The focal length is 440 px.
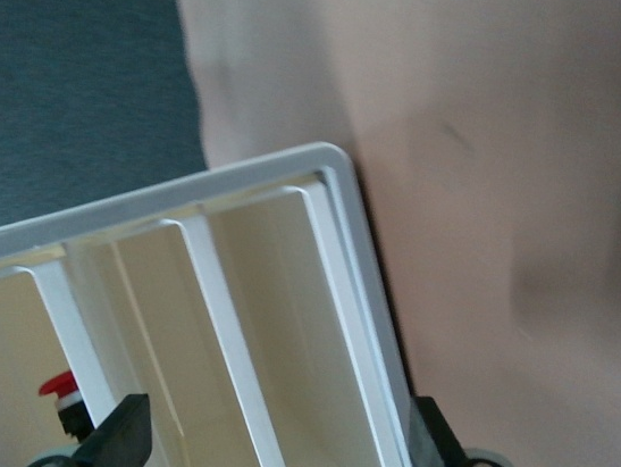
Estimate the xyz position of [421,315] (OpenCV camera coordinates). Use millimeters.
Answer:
(57, 42, 224)

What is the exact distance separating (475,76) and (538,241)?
0.059m

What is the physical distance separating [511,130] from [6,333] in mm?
249

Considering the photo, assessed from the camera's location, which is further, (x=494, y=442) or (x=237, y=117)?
(x=237, y=117)

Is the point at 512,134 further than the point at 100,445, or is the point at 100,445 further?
the point at 512,134

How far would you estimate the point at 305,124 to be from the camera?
0.292 meters

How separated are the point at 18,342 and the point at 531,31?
26.1 cm

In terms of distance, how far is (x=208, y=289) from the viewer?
21.3cm

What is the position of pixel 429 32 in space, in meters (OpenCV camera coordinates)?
(0.044, -0.074, 0.165)

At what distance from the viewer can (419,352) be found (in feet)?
0.778

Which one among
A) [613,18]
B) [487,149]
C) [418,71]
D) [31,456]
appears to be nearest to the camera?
[613,18]

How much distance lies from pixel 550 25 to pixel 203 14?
399mm

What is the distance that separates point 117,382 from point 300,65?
0.206m

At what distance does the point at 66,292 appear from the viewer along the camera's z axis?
194 mm

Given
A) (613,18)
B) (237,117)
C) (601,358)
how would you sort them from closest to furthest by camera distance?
1. (613,18)
2. (601,358)
3. (237,117)

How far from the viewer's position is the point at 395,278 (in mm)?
239

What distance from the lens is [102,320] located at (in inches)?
8.51

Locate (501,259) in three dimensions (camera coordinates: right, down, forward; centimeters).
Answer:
(7.0, 1.0, 16.1)

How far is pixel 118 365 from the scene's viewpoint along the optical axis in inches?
8.59

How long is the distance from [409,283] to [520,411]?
7.8cm

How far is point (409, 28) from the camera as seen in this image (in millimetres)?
174

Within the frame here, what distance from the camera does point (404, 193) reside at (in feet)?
0.684

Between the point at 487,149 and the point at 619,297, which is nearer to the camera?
the point at 619,297
